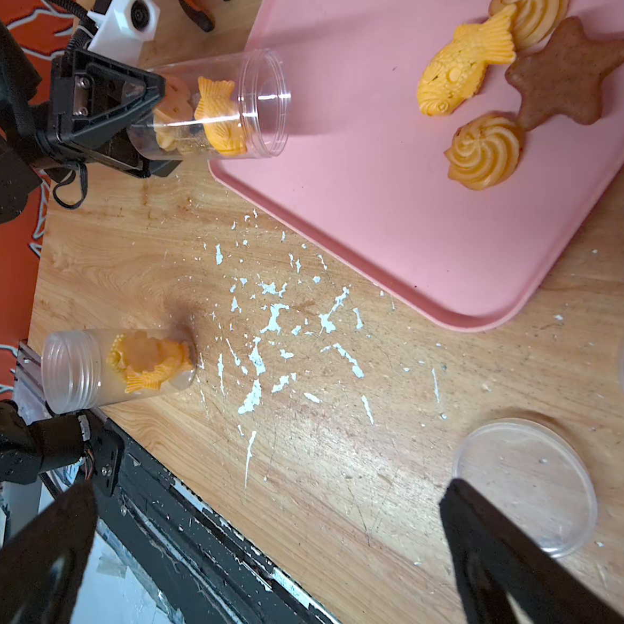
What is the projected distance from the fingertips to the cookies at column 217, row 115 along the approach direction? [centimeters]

23.7 cm.

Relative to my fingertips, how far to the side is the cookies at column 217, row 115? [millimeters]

Left 42 mm.

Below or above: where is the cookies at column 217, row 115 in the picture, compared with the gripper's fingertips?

Above.

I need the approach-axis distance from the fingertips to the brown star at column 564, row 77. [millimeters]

153 mm.

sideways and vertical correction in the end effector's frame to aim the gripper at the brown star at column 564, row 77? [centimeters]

Right 15.2 cm, up 9.9 cm.

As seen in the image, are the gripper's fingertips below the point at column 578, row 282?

Yes.

